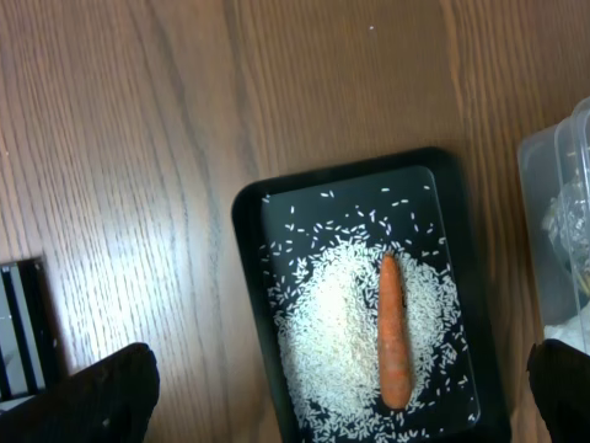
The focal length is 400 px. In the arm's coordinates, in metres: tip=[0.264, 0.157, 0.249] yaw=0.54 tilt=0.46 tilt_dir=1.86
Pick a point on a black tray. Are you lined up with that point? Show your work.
Black tray: at (247, 271)
Going straight down, the gripper lands at: (303, 257)
Offset right in the image ~ -0.048 m
Offset up in the image ~ -0.012 m
Image right, in the arm's axes = (cos(yaw), sin(yaw)) = (cos(0.54), sin(0.54)) = (0.858, 0.514)
Image up, in the arm's axes = (-sin(yaw), cos(yaw)) = (-0.514, 0.858)
Move = offset right * image right + offset up * image up = -0.048 * (0.858, 0.514) + (-0.012) * (-0.514, 0.858) = (-0.035, -0.035) m
New position = tip + move = (0.264, 0.157) + (-0.035, -0.035) = (0.229, 0.122) m
Length of the move = sqrt((-0.035)**2 + (-0.035)**2) = 0.049 m
Lined up (within 0.02 m)? 0.049 >= 0.02, so no
